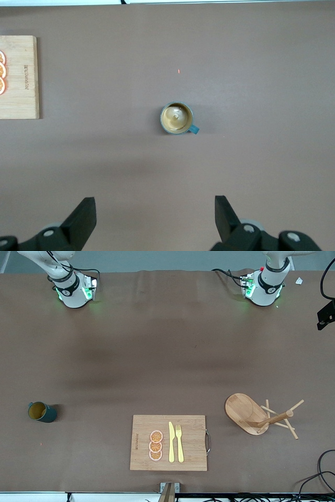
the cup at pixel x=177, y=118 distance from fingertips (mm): 434
